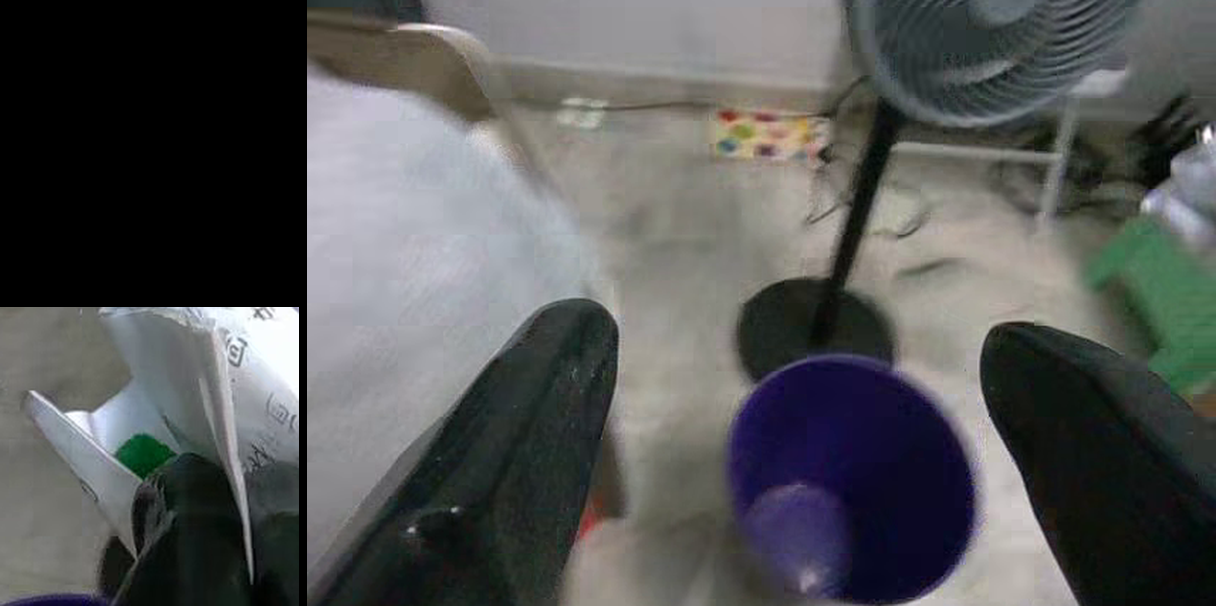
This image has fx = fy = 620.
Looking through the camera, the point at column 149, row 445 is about 4.3 inches away.
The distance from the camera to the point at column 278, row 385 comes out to 3.4 inches.
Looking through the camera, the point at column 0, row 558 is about 33.6 inches away.
